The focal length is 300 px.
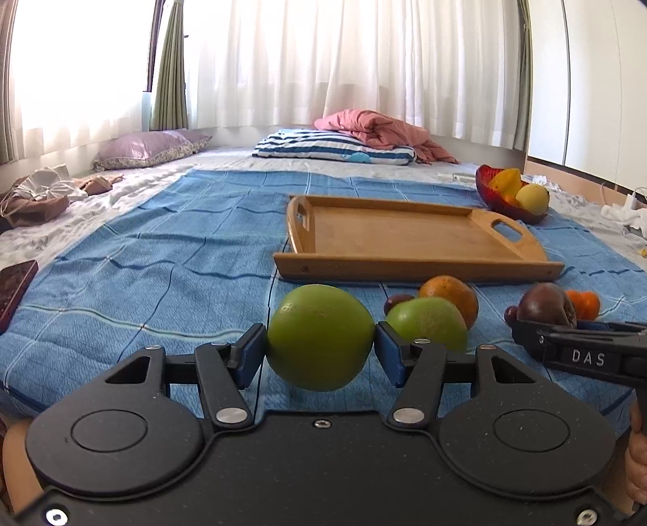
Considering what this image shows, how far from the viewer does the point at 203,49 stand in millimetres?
1439

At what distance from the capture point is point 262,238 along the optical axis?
15.00 inches

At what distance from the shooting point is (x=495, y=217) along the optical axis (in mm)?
469

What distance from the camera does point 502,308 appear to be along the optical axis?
0.866 ft

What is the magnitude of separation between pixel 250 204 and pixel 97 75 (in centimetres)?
123.8

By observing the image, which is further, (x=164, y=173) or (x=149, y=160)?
(x=149, y=160)

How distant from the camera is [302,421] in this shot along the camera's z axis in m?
0.06

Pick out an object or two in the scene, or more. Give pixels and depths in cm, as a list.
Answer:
- green fruit (320,336): 12.9 cm

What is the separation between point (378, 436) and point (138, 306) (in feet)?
0.83

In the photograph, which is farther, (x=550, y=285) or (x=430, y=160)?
(x=430, y=160)

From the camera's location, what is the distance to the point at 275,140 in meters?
1.29

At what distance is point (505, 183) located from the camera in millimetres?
631

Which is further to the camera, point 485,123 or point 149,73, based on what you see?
point 485,123

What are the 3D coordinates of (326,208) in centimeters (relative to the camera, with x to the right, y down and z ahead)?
(0.6, -7.9, 50.8)

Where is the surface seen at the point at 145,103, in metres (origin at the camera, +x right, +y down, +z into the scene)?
(-1.007, -0.867, 1.346)

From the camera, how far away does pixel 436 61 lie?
1499 millimetres

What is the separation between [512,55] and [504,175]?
1.65 metres

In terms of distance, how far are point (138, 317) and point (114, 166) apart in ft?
4.13
